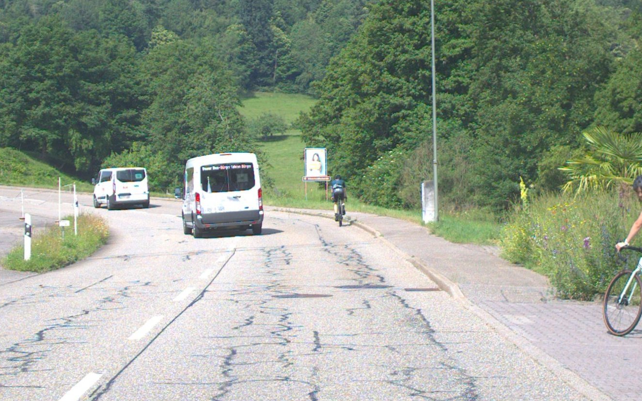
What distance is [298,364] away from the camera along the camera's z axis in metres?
13.8

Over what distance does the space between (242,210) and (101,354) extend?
3290cm

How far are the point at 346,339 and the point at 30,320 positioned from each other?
448 cm

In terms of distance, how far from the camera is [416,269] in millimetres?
26658

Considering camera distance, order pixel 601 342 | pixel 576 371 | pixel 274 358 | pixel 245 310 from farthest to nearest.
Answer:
pixel 245 310 > pixel 601 342 > pixel 274 358 > pixel 576 371

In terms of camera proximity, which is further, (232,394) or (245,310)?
(245,310)

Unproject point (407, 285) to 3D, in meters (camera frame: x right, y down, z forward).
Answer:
(1.21, 1.19, 23.27)

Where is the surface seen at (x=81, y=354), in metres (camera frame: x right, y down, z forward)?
(-2.11, 1.35, 14.62)

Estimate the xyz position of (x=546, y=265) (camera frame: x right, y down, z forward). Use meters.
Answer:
(3.63, 1.04, 26.72)

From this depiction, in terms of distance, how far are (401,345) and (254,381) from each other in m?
3.11

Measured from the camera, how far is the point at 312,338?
16.0 m

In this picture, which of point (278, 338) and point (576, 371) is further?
point (278, 338)

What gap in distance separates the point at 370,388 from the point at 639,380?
2.11 m

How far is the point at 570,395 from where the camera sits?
470 inches

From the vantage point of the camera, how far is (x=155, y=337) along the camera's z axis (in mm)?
16130

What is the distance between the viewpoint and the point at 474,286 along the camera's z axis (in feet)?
73.2

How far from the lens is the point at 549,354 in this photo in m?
14.4

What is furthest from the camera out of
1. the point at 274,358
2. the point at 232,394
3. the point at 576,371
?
the point at 274,358

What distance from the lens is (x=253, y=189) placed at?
47615mm

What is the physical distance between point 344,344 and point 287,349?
29.3 inches

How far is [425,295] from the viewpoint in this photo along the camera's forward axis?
21.6m

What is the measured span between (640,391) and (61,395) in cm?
417

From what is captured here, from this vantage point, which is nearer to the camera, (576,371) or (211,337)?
(576,371)
